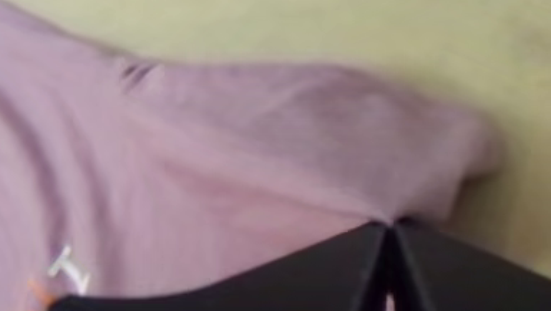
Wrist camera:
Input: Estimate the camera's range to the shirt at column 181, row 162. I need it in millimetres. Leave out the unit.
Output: 208
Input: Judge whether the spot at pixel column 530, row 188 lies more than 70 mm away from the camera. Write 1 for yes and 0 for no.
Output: 1
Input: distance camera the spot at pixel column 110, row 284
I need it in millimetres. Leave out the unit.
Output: 209
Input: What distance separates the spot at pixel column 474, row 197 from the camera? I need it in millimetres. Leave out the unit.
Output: 172
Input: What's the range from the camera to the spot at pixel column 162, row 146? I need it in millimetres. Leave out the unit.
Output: 213
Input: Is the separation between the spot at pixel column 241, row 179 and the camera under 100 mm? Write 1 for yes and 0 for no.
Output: 0
